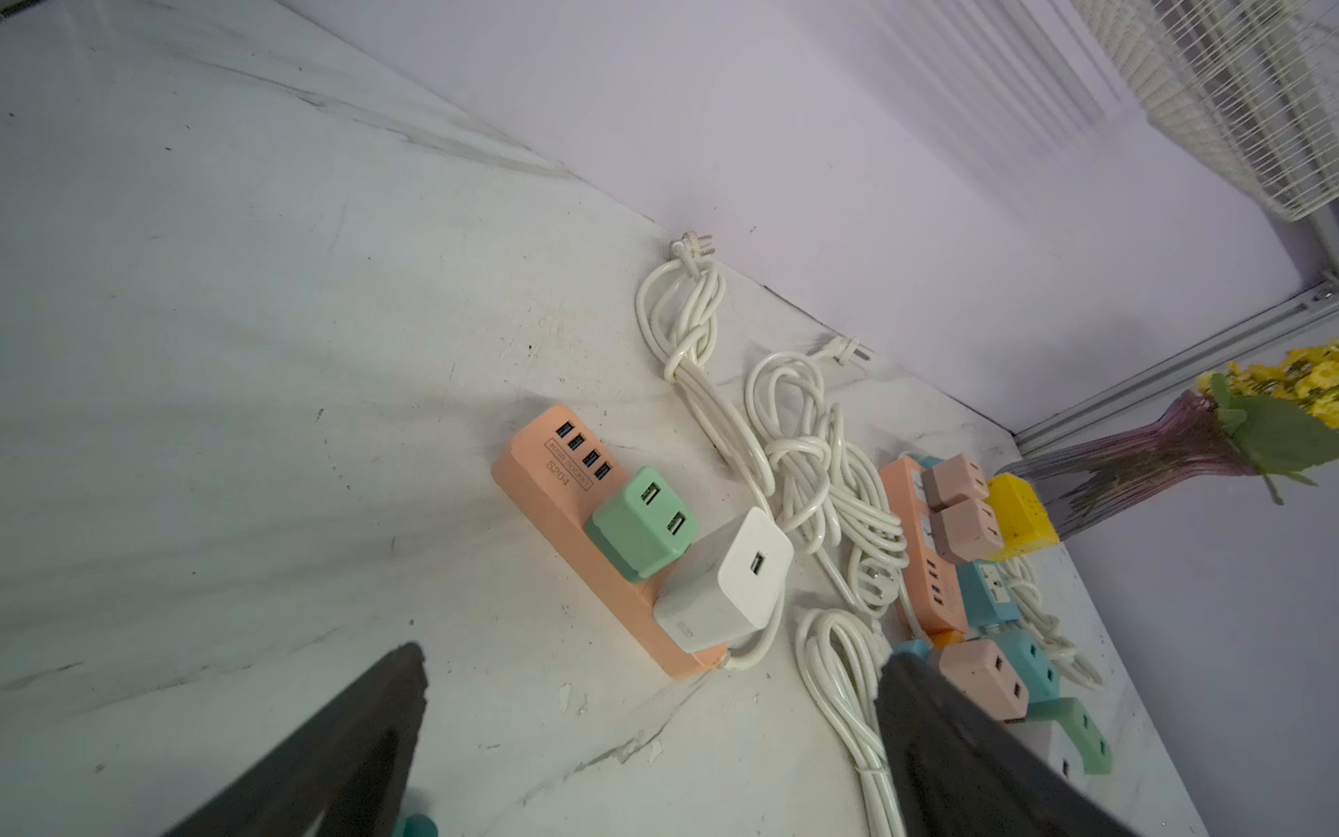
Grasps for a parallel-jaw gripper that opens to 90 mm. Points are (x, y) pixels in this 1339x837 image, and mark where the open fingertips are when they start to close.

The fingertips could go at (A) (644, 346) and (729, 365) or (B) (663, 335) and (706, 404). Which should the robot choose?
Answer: A

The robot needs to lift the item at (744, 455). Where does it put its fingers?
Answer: [[639, 349], [727, 378]]

